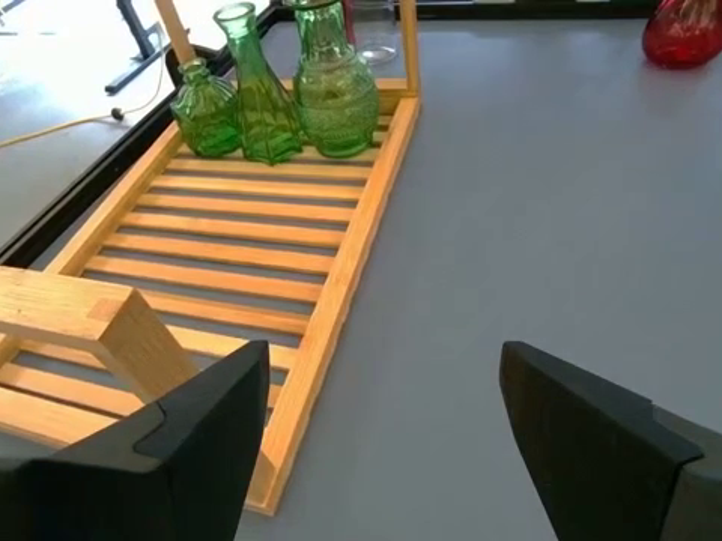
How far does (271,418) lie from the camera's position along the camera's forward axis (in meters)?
0.26

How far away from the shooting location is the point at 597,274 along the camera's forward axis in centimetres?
32.0

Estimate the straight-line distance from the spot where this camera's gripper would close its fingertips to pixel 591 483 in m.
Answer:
0.05

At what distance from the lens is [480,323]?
30.7cm

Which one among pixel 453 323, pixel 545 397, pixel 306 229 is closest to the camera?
pixel 545 397

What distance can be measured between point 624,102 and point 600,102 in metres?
0.02

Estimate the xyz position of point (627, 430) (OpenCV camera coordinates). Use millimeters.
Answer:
(36, 22, 67)

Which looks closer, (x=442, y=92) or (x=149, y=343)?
(x=149, y=343)

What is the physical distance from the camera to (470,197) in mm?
384

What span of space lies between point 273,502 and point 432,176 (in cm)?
27.6

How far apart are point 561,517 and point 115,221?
0.42 meters

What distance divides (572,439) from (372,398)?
8.30 inches

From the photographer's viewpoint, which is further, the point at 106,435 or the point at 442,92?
the point at 442,92

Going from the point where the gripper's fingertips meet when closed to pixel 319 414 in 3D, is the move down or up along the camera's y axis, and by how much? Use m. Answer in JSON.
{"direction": "down", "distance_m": 0.063}

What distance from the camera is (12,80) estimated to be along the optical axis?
2.67m

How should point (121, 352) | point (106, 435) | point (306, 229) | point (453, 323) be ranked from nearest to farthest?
point (106, 435)
point (121, 352)
point (453, 323)
point (306, 229)

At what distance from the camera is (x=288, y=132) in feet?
1.46

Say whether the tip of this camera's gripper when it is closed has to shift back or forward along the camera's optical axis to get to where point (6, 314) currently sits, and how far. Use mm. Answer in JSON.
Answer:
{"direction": "forward", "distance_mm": 28}

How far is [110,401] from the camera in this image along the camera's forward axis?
0.30m

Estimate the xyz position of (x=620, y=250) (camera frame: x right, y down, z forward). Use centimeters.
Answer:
(17.2, -1.3, 33.0)

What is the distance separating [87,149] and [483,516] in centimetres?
57.0

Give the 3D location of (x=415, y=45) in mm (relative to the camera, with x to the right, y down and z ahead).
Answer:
(47, -195, 424)

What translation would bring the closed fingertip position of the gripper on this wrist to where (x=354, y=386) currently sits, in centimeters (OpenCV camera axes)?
(-0.9, 4.9, 18.0)

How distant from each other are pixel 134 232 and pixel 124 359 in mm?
314

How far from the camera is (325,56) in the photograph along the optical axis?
382 millimetres

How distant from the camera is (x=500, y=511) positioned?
236 millimetres
